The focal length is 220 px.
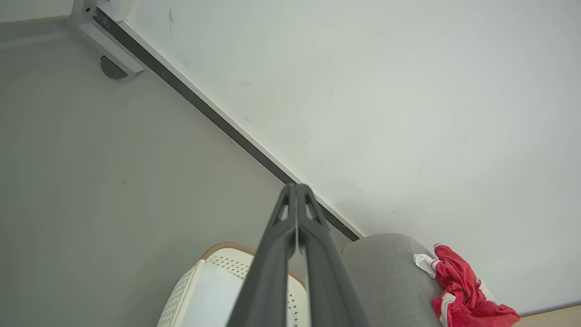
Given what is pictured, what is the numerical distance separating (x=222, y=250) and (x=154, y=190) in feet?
0.797

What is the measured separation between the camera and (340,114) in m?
0.709

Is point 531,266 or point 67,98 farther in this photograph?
point 531,266

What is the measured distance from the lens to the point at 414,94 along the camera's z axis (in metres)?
0.644

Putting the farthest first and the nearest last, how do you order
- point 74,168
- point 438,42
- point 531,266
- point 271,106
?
point 531,266, point 271,106, point 438,42, point 74,168

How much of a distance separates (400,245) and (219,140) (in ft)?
2.189

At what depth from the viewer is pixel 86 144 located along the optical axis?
0.460 metres

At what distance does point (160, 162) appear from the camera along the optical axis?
0.567 metres

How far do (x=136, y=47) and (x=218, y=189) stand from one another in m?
0.504

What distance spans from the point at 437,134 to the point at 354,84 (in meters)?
0.319

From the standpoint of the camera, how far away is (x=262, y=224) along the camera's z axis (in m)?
0.716

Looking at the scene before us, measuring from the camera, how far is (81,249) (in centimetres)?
37.1

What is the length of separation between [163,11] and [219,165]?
0.461m

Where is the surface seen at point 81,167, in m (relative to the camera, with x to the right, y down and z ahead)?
(-0.425, -0.012, 0.432)

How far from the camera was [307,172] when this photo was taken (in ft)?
2.855

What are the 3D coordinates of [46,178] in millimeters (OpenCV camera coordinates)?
(-448, 9, 381)

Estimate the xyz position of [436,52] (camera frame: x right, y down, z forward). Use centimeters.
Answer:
(38.5, -32.2, 57.4)

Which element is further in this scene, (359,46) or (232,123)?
(232,123)

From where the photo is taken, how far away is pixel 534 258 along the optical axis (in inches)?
38.19

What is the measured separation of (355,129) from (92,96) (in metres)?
0.730

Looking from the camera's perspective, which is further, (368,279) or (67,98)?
(368,279)

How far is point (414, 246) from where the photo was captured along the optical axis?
647 mm

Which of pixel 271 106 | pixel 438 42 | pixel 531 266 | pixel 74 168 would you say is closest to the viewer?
pixel 74 168
